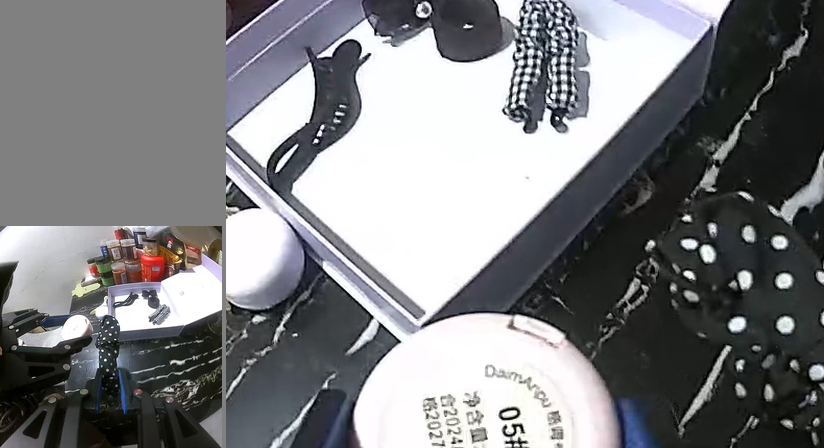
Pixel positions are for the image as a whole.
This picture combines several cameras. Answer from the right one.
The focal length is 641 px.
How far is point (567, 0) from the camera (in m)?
0.378
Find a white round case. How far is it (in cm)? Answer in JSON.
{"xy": [254, 256], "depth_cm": 30.5}
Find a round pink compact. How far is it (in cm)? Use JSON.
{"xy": [489, 446], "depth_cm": 10.4}
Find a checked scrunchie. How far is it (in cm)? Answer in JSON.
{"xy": [546, 65], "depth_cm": 36.8}
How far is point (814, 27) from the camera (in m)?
0.395
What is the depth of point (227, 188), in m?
0.369
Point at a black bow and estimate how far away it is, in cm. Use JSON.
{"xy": [404, 3], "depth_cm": 39.7}
